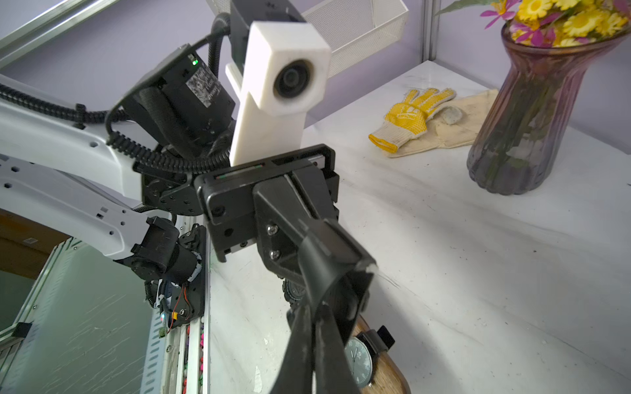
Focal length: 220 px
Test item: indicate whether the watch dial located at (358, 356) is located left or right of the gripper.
Right
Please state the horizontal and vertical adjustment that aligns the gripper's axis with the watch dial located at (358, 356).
Right 4.6cm, down 14.9cm
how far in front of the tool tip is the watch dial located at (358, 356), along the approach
~6.8cm
